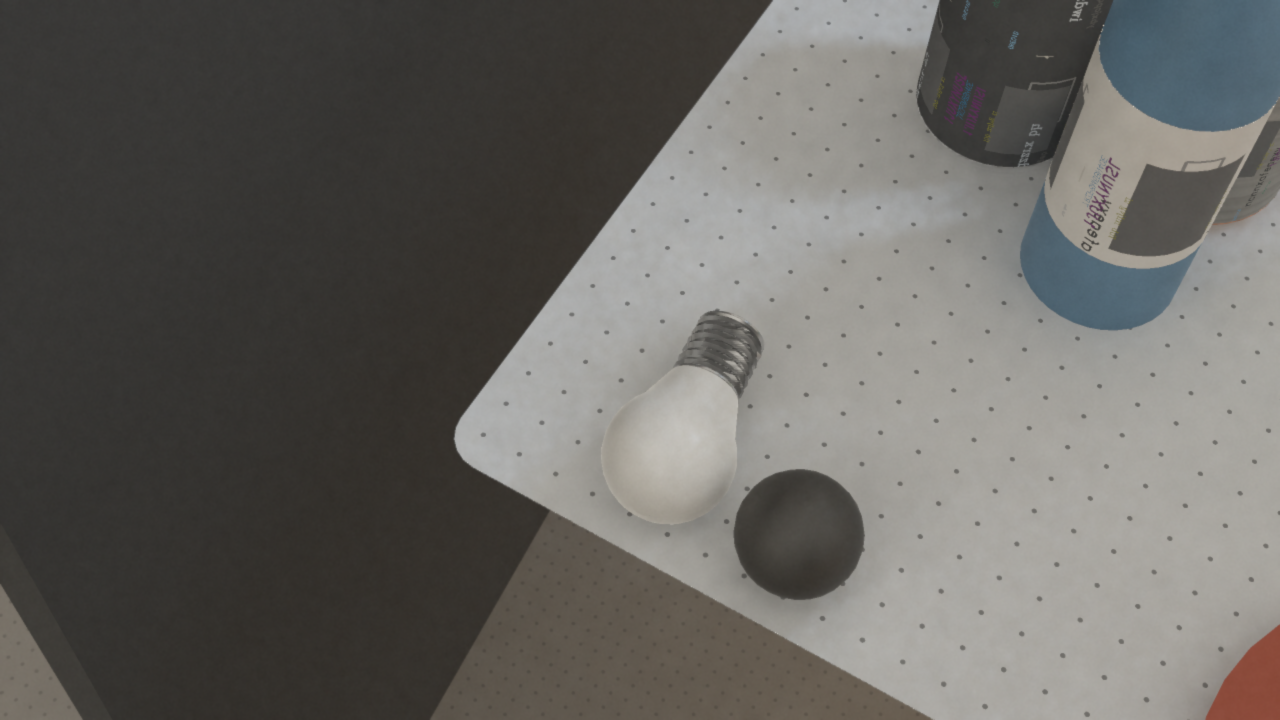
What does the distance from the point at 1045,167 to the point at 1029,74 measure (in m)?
0.062

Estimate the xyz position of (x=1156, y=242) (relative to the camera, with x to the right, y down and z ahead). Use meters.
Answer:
(0.177, -0.040, 0.616)

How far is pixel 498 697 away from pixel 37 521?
2.186ft

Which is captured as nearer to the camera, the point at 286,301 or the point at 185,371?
the point at 185,371

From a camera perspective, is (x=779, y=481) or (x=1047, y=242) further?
(x=1047, y=242)

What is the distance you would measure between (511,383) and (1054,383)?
196 mm

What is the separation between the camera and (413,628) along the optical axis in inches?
42.23

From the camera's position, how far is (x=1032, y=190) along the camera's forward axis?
2.284 ft

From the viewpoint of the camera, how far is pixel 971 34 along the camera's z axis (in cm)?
64.9

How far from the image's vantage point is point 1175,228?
610 millimetres

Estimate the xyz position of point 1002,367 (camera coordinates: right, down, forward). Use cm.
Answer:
(13.2, 0.3, 65.2)

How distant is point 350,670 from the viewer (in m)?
0.984

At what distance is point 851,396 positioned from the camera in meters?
0.643

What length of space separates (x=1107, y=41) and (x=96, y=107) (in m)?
0.312

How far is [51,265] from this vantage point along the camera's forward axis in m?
0.528

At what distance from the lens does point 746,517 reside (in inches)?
22.77

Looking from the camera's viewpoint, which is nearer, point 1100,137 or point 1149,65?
point 1149,65
